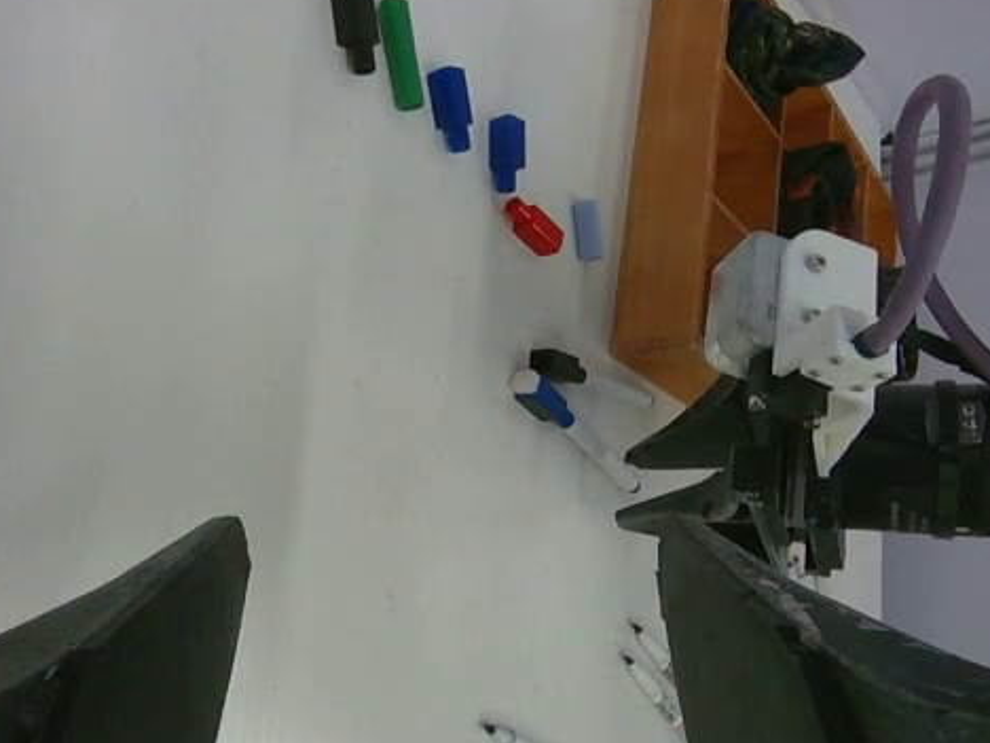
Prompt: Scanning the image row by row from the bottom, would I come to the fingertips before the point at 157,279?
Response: yes

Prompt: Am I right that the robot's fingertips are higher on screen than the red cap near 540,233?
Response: no

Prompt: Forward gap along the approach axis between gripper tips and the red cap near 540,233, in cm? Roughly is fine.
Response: around 23 cm

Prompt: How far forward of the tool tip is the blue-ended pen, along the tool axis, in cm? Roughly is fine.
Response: around 17 cm

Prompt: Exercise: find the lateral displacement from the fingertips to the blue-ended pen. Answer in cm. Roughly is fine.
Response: right by 4 cm

